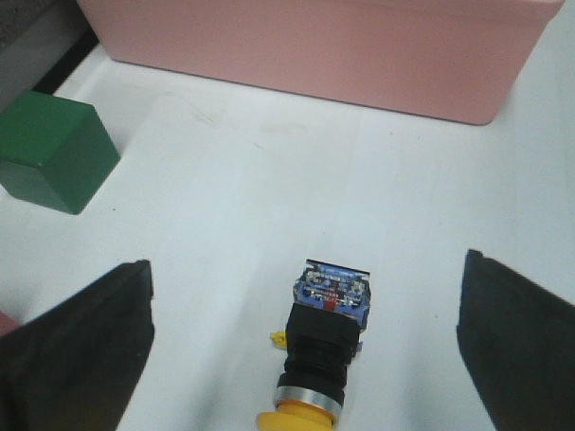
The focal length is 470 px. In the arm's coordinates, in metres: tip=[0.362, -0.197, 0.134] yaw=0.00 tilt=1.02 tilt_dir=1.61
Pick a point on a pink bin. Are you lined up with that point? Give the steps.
Pink bin: at (434, 46)
Spot straight below the gripper: (307, 394)
Gap right in the picture ≈ 0.073 m
Gap up in the picture ≈ 0.187 m
Picture right, in the arm's axes = (cos(yaw), sin(yaw)) = (cos(0.00), sin(0.00)) = (1.000, 0.000)
Picture up, in the arm's axes = (-sin(yaw), cos(yaw)) = (0.000, 1.000)
Move = gap right × picture right + gap up × picture up = 0.073 × (1.000, 0.000) + 0.187 × (0.000, 1.000) = (0.073, 0.187) m
Target = tip + move = (0.362, -0.197) + (0.073, 0.187) = (0.435, -0.010) m
Distance to move = √(0.073² + 0.187²) = 0.201 m
Lined up (within 0.02 m)? 0.201 ≥ 0.02, so no
